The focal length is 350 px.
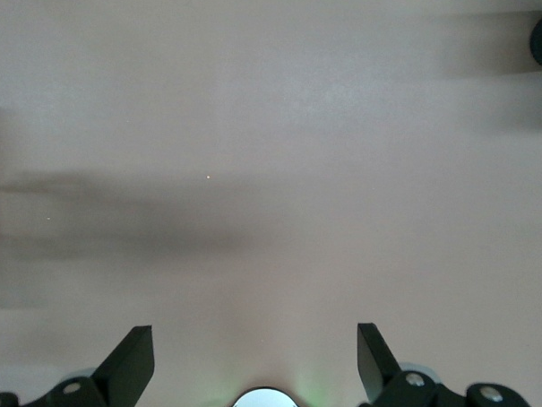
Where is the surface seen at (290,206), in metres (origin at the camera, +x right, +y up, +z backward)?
(0.037, -0.006, -0.650)

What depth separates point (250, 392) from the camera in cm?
73.4

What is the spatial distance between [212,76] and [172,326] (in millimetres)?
493

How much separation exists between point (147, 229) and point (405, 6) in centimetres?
60.5

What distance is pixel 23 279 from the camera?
27.21 inches

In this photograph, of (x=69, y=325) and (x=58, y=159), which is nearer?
(x=58, y=159)

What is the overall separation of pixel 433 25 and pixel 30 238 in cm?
83.1

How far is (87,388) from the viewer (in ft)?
0.340

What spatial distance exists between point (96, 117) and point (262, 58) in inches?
12.37

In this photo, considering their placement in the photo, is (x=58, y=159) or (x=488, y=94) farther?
(x=58, y=159)

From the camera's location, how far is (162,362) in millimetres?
725

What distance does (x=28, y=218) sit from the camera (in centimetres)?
66.4

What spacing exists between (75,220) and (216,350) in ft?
1.242

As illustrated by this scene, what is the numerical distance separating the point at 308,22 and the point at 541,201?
0.543 meters

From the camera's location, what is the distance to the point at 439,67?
0.593m

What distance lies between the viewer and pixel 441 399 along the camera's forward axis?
0.099 meters

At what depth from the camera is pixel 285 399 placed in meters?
0.723

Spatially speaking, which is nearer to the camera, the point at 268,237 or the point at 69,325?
the point at 268,237

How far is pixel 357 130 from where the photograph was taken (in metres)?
0.619

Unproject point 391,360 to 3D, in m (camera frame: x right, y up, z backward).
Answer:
(0.041, -0.054, -0.116)

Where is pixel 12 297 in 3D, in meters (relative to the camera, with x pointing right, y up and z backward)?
(-0.516, -0.188, -0.700)
